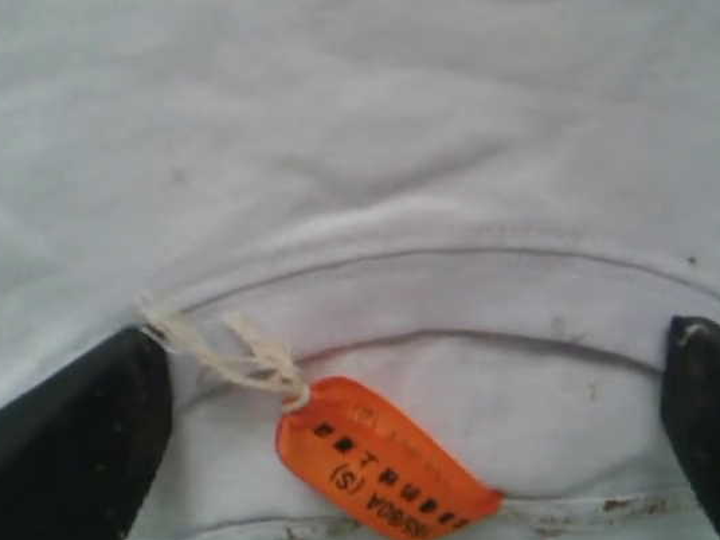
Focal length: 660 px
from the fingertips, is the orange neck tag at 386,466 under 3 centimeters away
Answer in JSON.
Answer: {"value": true}
